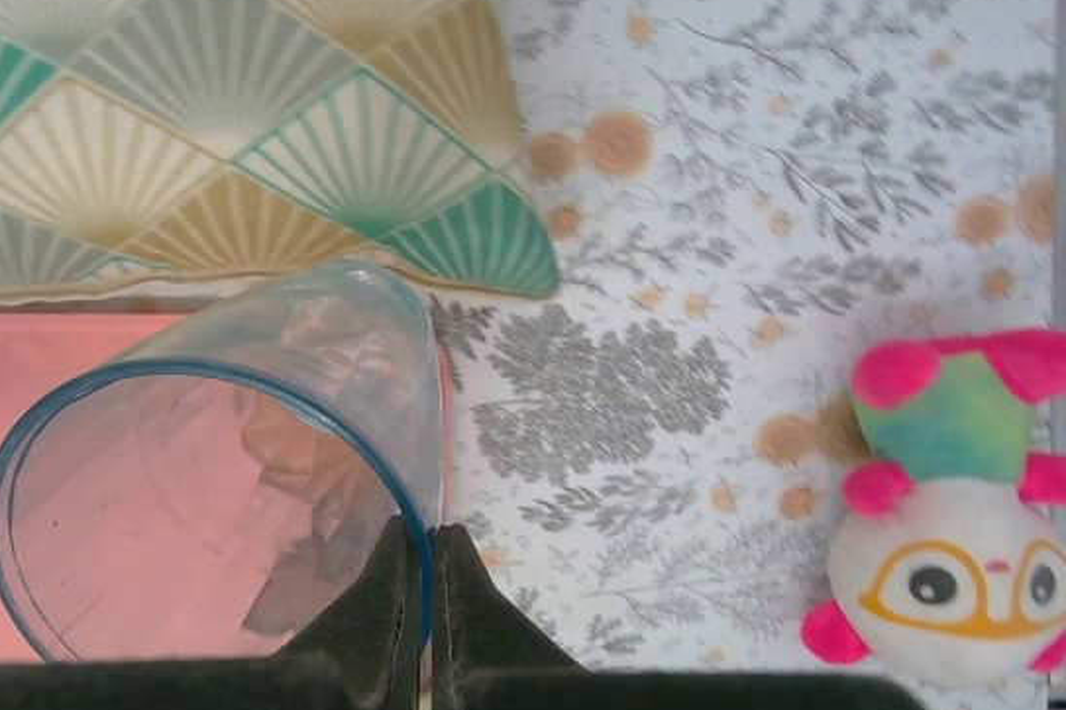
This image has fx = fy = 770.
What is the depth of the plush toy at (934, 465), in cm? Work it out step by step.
Actual size ~ 18.2 cm
Edge pixels: (934, 340), (934, 683)
Apparent size = 683 - 340 = 343 px
Depth = focal length * actual size / apparent size = 770 * 18.2 / 343 = 40.9 cm
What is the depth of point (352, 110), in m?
0.332
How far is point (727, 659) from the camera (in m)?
0.474
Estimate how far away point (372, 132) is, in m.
0.337
